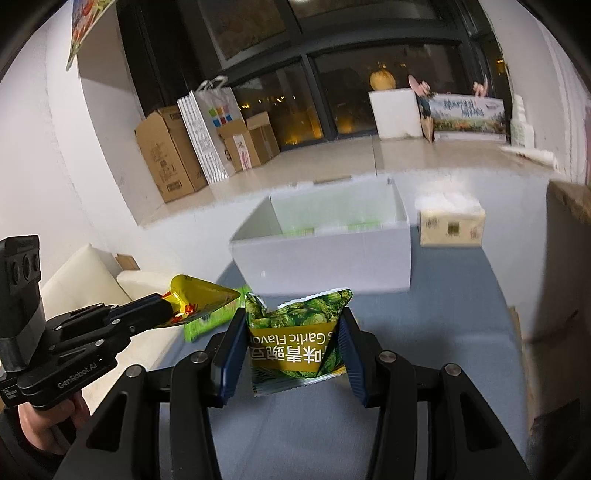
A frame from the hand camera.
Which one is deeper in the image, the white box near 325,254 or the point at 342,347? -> the white box near 325,254
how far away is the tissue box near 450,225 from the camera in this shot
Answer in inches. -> 13.2 inches
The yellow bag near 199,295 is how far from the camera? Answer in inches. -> 6.8 inches
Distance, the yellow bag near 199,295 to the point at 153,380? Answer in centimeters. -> 11.0 centimeters
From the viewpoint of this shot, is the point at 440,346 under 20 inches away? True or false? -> true
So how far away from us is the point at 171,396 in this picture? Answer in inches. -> 2.1 inches
